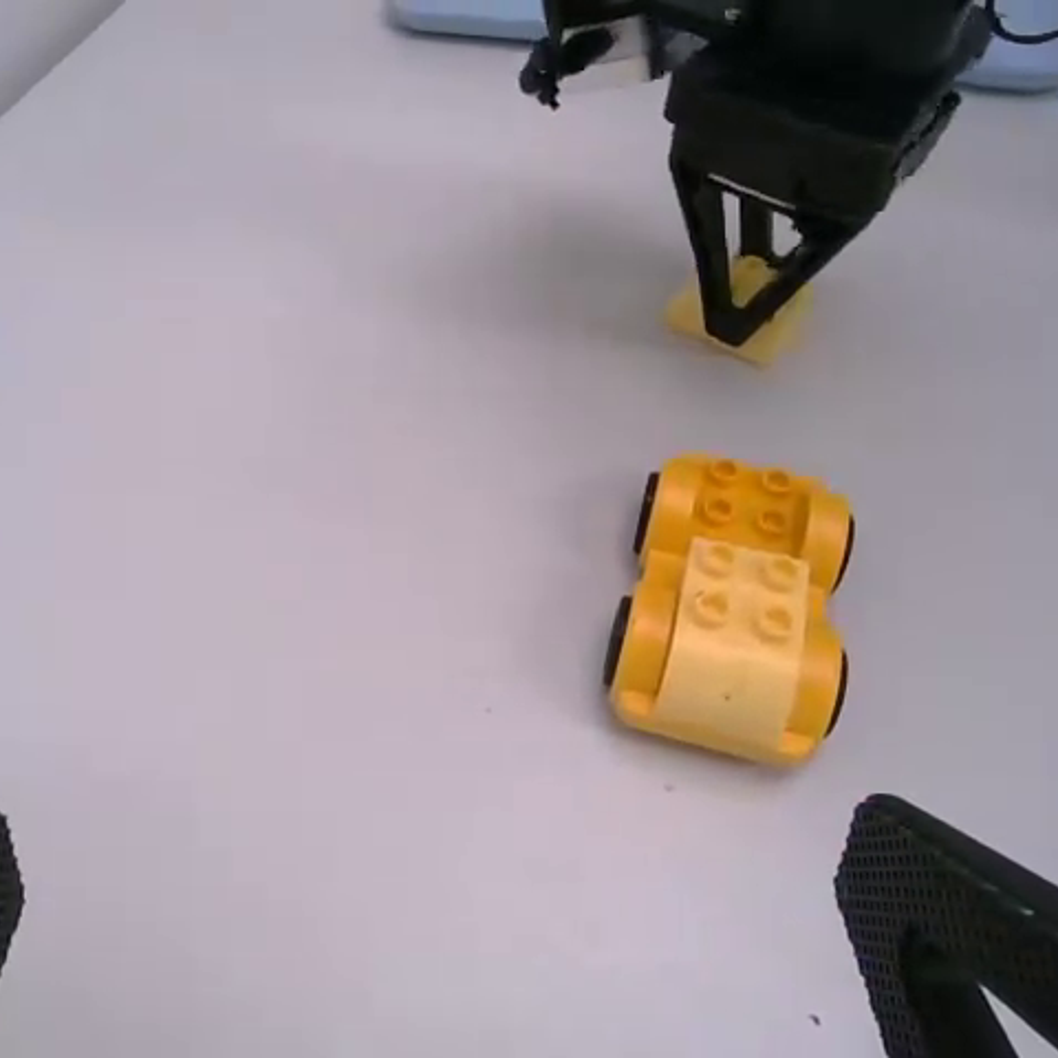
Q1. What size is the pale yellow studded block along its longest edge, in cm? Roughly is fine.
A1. 5

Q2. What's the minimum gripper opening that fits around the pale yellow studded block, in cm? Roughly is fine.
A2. 3

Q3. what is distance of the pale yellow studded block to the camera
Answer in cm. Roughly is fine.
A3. 22

